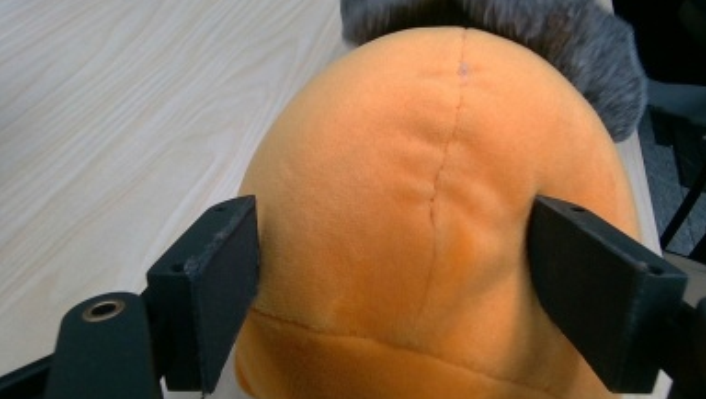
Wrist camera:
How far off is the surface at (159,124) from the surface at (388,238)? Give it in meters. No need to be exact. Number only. 0.20
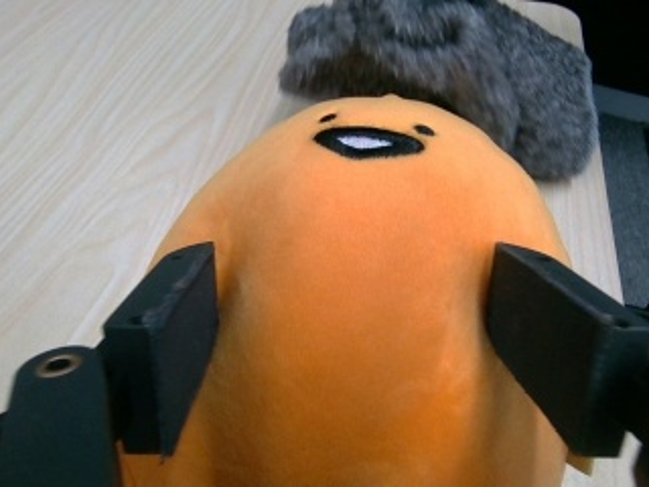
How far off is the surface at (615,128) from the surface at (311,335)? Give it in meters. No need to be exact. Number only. 1.53
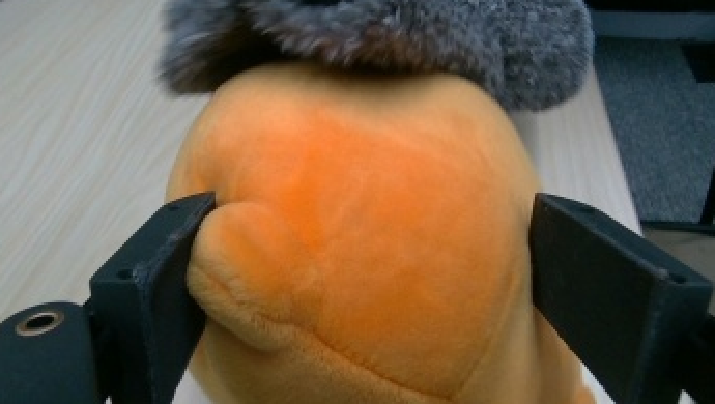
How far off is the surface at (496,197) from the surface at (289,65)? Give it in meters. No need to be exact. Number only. 0.05
